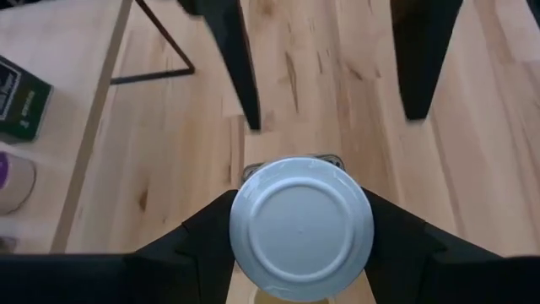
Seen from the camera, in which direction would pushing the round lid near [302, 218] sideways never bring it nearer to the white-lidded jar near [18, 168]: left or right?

right

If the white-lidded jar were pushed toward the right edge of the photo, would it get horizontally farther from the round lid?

no

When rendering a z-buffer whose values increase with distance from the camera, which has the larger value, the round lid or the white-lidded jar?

the white-lidded jar

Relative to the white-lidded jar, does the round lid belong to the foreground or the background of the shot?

the foreground

